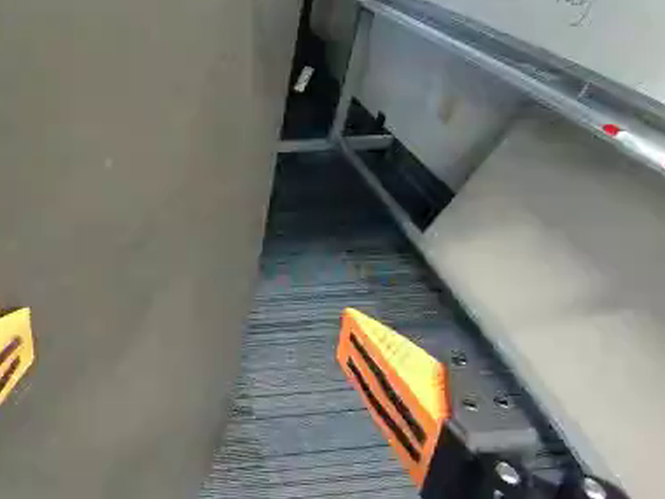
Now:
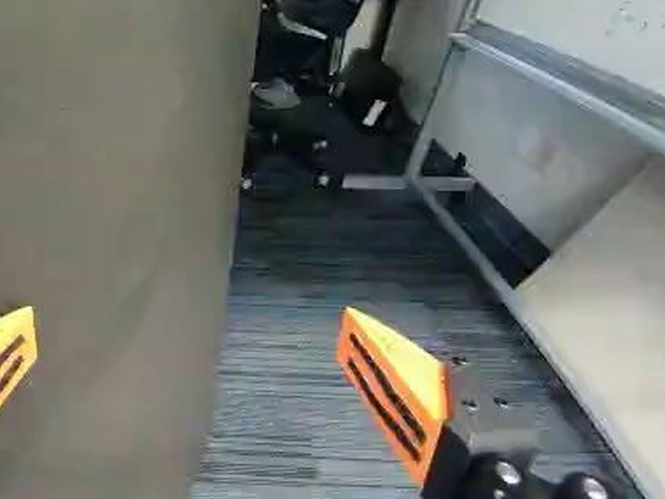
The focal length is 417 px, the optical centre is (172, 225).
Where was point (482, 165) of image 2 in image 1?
[398, 121]
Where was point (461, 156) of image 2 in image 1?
[380, 115]
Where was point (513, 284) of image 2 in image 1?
[422, 228]
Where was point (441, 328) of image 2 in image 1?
[364, 273]
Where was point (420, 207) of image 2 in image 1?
[344, 165]
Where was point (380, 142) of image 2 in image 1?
[308, 106]
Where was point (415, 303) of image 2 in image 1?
[342, 254]
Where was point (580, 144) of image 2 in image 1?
[475, 95]
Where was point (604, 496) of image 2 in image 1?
on the gripper
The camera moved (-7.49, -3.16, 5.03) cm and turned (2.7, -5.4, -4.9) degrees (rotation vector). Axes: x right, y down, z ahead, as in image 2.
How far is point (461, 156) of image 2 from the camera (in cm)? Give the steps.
Match in image 1: (380, 115)
Lens distortion: small
Corrected for the turn = (380, 115) rotated by (-2.7, 5.4, 4.9) degrees = (437, 151)
Disparity in x = 437 − 461 = -24 px
Pixels from centre = 437 − 172 = 265 px
Depth = (focal length × move right − pixels from centre × move ahead) ÷ disparity = (417 × (-7.49) − 265 × 5.03) ÷ (-24) = (-3123.33 − 1332.95) ÷ (-24) = -4456.28 ÷ (-24) = 185.7 cm
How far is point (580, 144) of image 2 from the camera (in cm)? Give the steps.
Match in image 1: (475, 95)
Lens distortion: too large to triangulate
Estimated depth ≈ 125.2 cm
